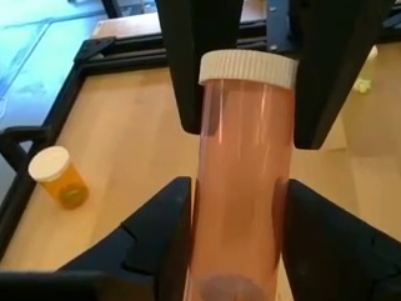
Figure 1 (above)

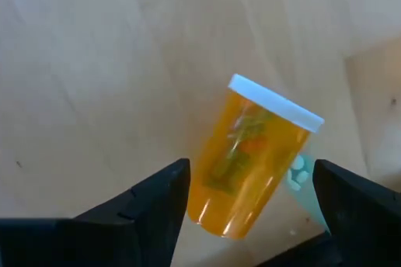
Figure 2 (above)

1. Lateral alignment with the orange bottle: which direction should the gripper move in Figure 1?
left
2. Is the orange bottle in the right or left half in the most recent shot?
right
